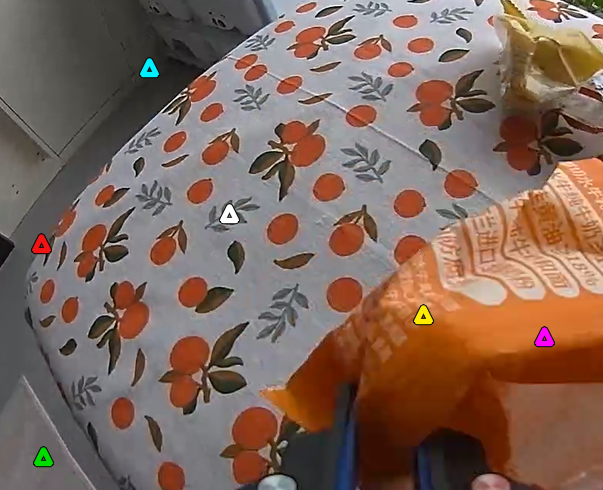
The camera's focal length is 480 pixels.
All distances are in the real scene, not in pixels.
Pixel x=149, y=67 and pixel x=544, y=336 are 174.4 centimeters apart.
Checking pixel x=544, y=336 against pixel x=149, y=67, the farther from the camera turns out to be pixel x=149, y=67.
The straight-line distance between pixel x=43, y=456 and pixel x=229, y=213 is 111.4 centimeters.
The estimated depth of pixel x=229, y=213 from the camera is 31.8 centimeters.
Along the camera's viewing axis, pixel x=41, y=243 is 139.2 centimeters out.
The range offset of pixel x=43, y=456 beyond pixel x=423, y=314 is 93.1 centimeters.
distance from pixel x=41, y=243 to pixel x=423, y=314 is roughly 157.2 centimeters
